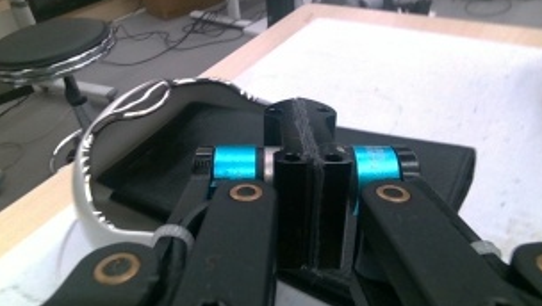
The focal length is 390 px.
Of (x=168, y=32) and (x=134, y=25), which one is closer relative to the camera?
(x=168, y=32)

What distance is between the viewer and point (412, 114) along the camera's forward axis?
0.395m

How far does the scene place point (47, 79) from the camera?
89.6cm

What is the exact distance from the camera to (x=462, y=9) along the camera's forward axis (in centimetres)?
229.8

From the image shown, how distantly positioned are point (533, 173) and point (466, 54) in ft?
0.736

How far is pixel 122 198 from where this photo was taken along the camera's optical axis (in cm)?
20.5

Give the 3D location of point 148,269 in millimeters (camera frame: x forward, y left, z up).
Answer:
(58, 18, -17)

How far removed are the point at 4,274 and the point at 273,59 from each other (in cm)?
37.1

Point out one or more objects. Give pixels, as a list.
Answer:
- pouch [427, 159]

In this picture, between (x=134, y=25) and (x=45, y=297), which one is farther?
(x=134, y=25)

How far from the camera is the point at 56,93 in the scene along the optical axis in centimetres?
182.7

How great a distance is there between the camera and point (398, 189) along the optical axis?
0.258 feet

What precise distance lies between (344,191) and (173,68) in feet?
6.559

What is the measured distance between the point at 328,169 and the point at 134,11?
2967mm

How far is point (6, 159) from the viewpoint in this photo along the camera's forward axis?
1447 millimetres

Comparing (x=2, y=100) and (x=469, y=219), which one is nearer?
(x=469, y=219)

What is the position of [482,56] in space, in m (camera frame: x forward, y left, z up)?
(0.481, -0.264, 0.122)

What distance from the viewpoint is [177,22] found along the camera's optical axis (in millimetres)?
2482
